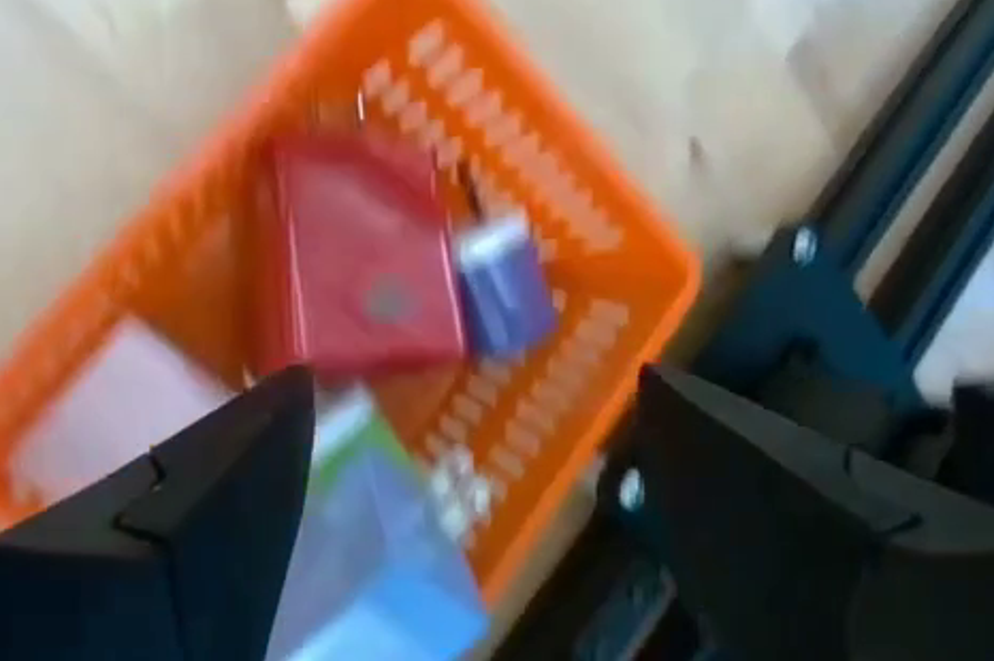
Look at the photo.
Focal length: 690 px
How much should the claw move across and up or down to aim at the orange tray near <583, 218> in meters?
Right: 0.033 metres, then up: 0.006 metres

For a student exercise: find the displacement, in the gripper frame, from the fingertips to the red packet near <361, 261>. Report lengths in meters.
Left: 0.023 metres, then up: 0.006 metres, then forward: 0.047 metres

fingertips to the orange tray near <583, 218>, forward component along the tool axis only in meters?
0.082 metres

Euclidean distance, fingertips → the small lavender block near <502, 286> in meters?
0.074 metres

